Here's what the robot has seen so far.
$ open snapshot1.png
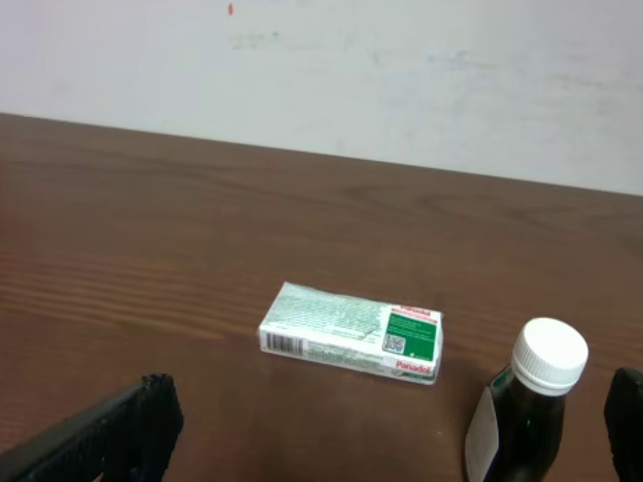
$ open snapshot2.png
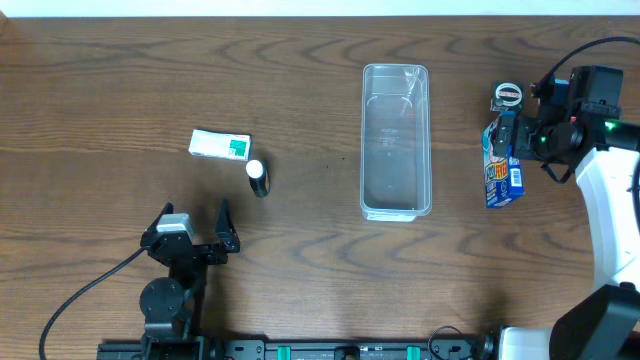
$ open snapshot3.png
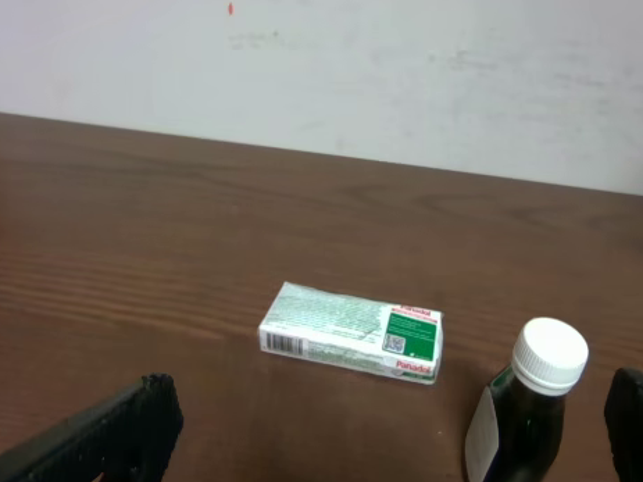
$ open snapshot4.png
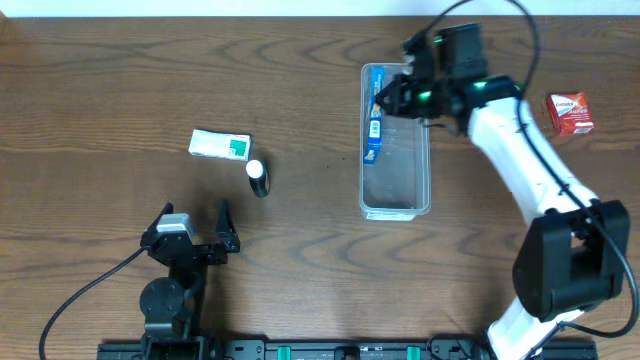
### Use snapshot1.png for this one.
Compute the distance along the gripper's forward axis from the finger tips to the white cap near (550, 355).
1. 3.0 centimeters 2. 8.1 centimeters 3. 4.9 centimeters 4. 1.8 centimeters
2

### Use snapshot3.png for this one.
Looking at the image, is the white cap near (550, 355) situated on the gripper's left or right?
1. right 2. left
1

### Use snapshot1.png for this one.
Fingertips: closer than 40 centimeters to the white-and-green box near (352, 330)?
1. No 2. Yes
2

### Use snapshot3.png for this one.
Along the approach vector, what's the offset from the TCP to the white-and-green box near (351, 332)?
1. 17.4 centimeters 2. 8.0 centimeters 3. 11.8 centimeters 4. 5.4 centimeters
1

